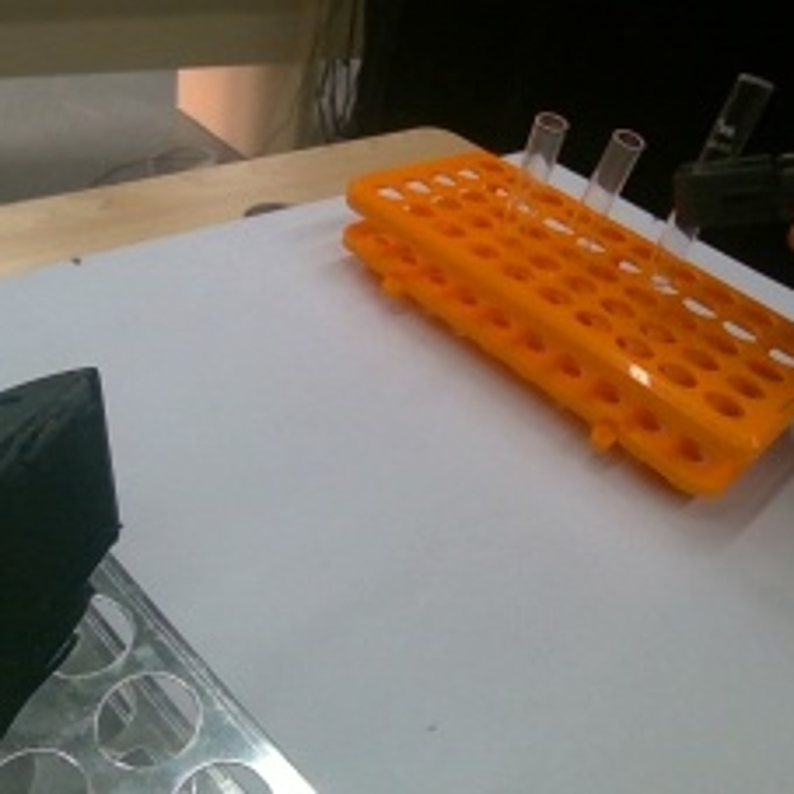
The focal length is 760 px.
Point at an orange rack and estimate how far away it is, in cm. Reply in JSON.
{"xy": [687, 372], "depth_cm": 33.0}
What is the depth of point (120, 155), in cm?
194.2
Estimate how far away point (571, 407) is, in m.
0.350
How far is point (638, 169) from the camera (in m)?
1.238
